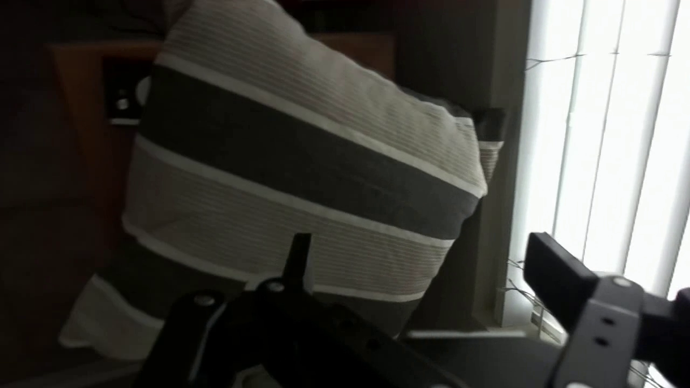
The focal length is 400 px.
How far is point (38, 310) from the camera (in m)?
1.09
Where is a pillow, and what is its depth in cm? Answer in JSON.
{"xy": [302, 162], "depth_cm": 36.0}
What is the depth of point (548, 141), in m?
0.52
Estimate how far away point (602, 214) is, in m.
0.48
